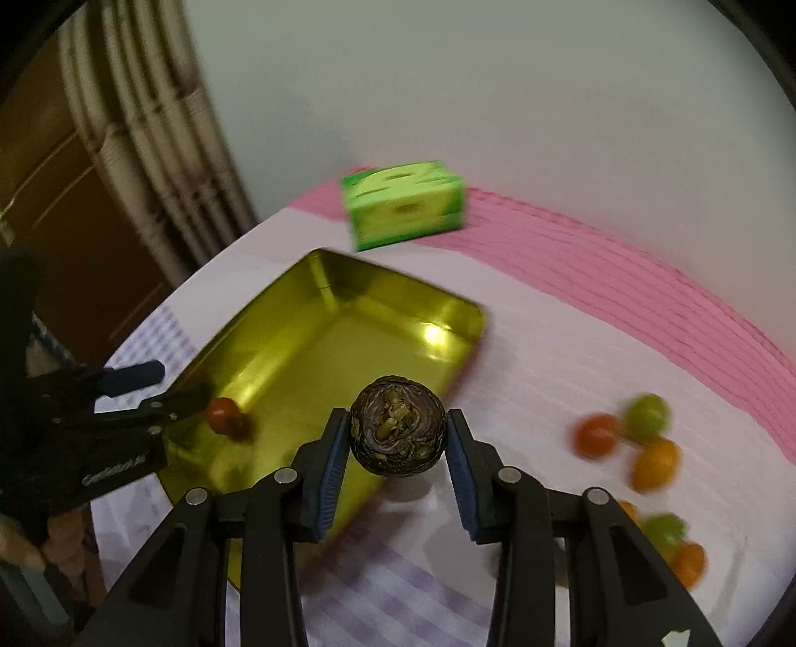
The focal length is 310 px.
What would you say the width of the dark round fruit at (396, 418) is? 3.5 centimetres
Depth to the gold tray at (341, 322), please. 27.1 centimetres
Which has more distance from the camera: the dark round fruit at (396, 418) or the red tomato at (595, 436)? the red tomato
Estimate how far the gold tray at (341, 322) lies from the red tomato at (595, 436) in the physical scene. 22.1 centimetres
